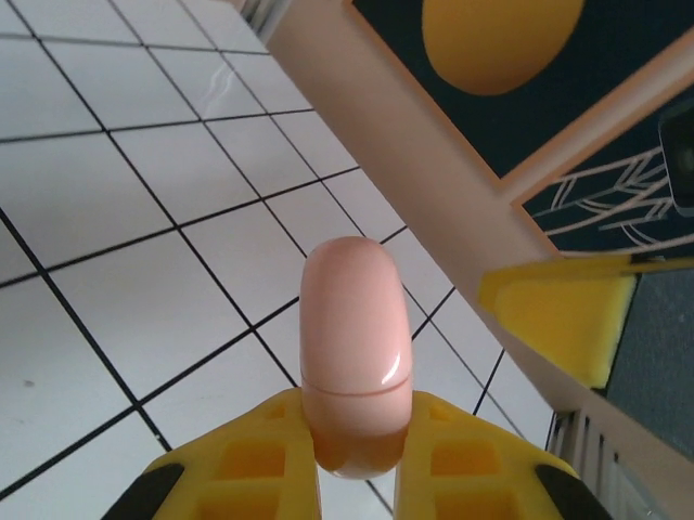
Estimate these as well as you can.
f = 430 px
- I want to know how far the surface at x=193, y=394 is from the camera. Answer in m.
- about 0.276 m
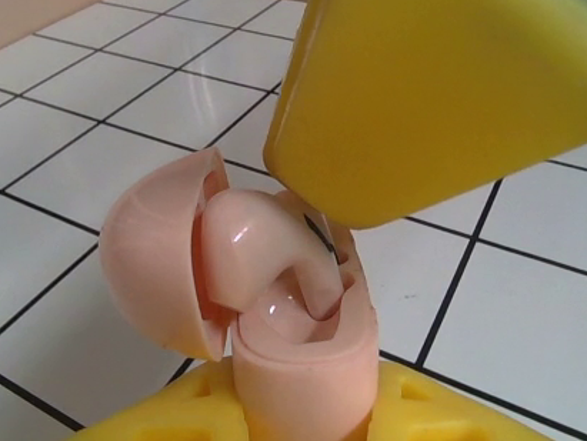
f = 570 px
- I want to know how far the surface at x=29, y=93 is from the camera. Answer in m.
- about 0.492 m
